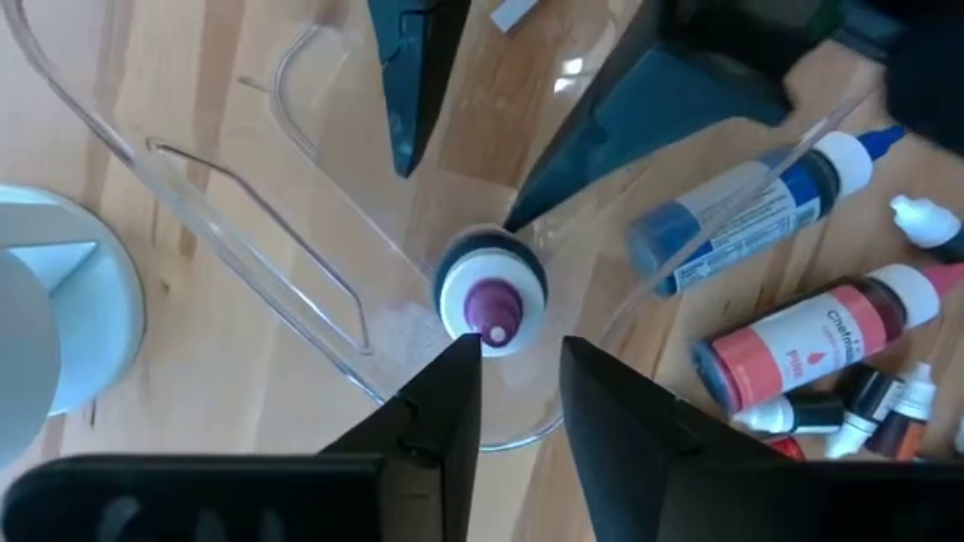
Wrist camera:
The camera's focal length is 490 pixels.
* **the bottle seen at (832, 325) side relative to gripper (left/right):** Right.
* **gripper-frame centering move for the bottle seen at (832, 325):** Right: 130 mm and down: 31 mm.
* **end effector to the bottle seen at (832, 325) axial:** 80 mm.
